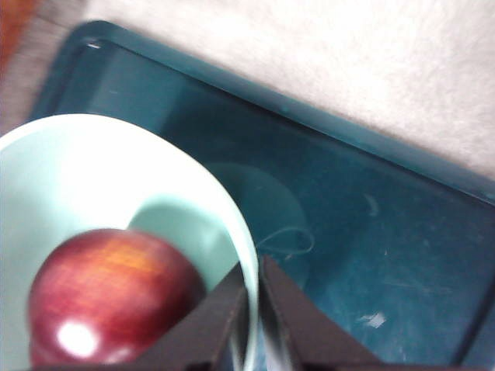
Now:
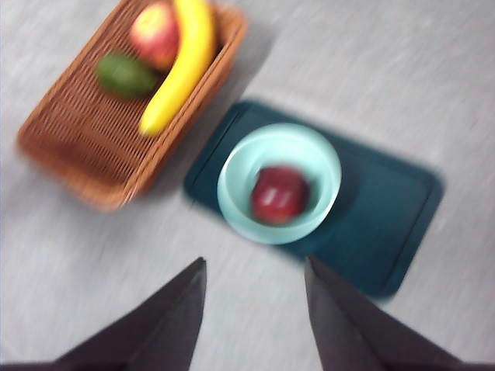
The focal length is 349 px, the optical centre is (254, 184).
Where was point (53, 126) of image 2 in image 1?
out of view
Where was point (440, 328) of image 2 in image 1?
out of view
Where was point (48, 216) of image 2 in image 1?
out of view
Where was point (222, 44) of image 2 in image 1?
out of view
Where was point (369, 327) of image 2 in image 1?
on the gripper
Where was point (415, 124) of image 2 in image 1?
[478, 68]
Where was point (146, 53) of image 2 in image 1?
out of view
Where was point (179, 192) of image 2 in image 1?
out of view
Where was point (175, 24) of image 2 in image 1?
out of view
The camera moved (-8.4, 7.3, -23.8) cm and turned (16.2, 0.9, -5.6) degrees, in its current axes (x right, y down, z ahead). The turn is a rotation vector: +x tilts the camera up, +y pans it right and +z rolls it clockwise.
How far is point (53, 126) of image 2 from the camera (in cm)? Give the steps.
In image 1: out of view, so can't triangulate
Depth by eye ≈ 44.9 cm
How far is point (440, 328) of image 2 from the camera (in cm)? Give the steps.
In image 1: out of view, so can't triangulate
Depth by eye ≈ 33.3 cm
